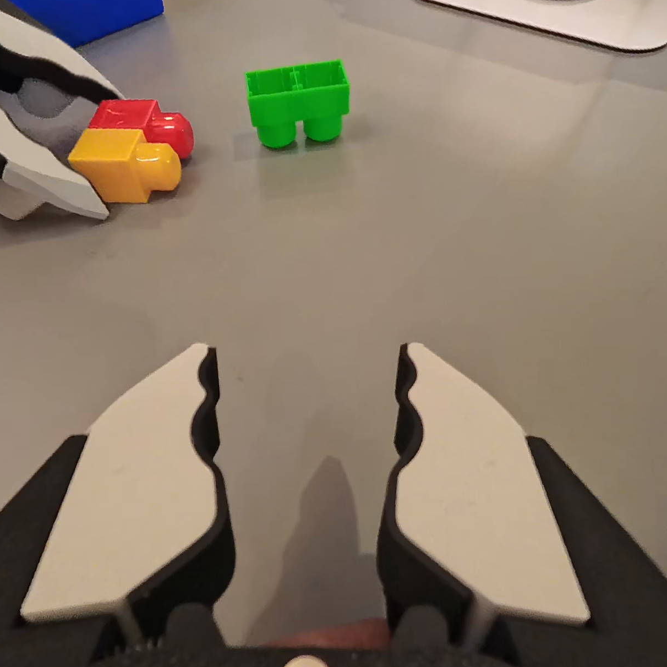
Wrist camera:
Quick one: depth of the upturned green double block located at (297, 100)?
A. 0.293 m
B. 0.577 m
A. 0.293 m
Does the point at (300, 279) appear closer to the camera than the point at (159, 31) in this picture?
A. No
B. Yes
B. Yes
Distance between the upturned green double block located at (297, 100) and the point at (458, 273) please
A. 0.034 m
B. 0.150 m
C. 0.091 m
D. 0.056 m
B. 0.150 m
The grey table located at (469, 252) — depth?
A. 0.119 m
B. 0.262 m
B. 0.262 m
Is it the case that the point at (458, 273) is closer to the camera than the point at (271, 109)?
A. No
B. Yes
B. Yes
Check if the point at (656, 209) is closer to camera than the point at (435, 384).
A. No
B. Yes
A. No
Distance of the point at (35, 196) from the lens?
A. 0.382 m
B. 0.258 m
B. 0.258 m
